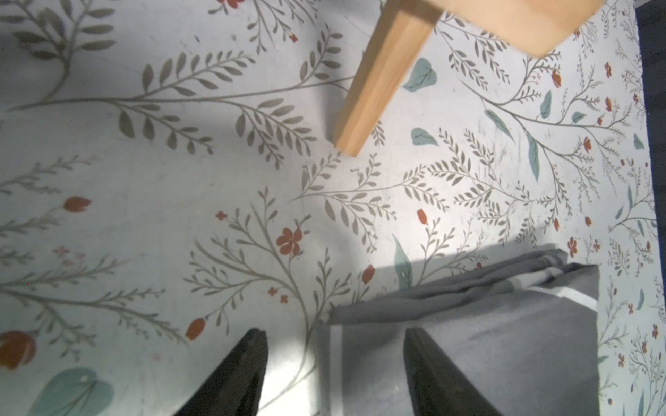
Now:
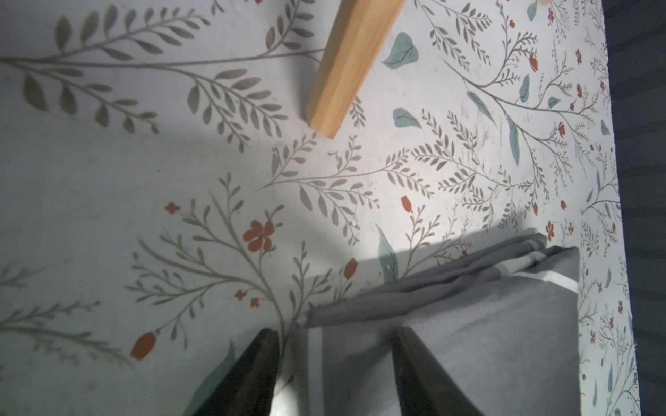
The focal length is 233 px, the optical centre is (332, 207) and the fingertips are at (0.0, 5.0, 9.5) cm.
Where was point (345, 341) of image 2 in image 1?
[362, 339]
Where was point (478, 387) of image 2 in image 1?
[489, 395]
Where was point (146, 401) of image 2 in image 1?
[195, 375]
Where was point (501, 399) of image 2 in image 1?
[512, 410]
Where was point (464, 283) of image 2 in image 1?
[476, 294]
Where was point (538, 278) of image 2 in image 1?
[552, 293]
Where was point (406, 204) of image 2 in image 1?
[422, 217]
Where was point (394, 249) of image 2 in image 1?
[409, 258]
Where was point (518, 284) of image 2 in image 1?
[530, 298]
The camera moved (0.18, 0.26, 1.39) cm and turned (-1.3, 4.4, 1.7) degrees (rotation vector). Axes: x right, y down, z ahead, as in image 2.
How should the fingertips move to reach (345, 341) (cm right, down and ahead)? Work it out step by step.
Same point in image 1: (362, 339)
Lens distortion: small, but non-square pixels can throw off triangulation
Depth ≈ 9.6 cm
Right of the camera ≈ 0.5 cm
Down from the camera ≈ 5.2 cm
From the fingertips = (right, down, depth) - fingertips = (0.5, 5.2, 9.6) - (0.0, 5.0, 9.5) = (0.5, 0.2, 0.1) cm
Would closing now pinch that exact spot? yes
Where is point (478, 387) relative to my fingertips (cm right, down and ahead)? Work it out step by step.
Same point in image 1: (489, 395)
Lens distortion: small
Corrected for the turn = (489, 395) rotated by (1.3, -4.4, -1.7) degrees = (467, 374)
Shift in y = 374 - 387 = -13 px
Pixels from centre = 374 - 207 = 167 px
Depth = (focal length * move down - pixels from centre * move ahead) / shift = (233 * 0.26 - 167 * 1.39) / (-13) = (60.58 - 232.13) / (-13) = -171.55 / (-13) = 13.2 cm
Right of the camera ≈ 8.3 cm
Down from the camera ≈ 9.6 cm
From the fingertips = (right, down, depth) - fingertips = (8.3, 9.6, 13.2) - (0.0, 5.0, 9.5) = (8.3, 4.6, 3.7) cm
Would closing now pinch that exact spot? no
